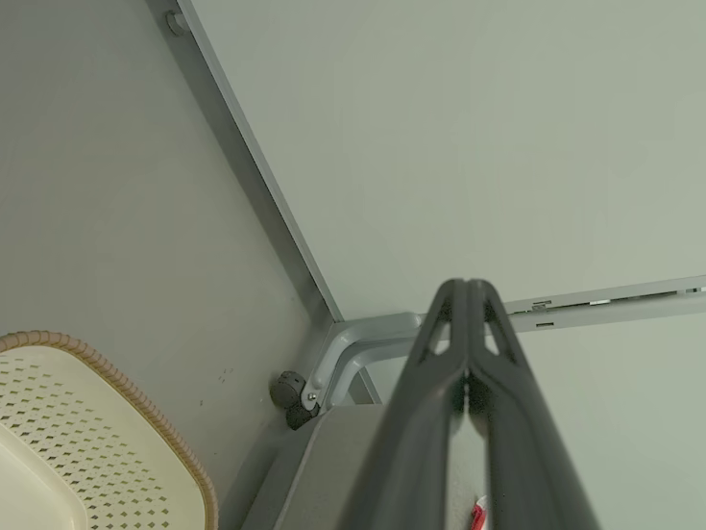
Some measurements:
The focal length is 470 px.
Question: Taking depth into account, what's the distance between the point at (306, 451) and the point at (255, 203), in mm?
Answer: Close to 444 millimetres.

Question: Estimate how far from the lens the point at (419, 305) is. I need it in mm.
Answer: About 894 millimetres.

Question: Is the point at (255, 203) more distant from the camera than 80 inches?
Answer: no

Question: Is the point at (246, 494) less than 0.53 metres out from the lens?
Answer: no

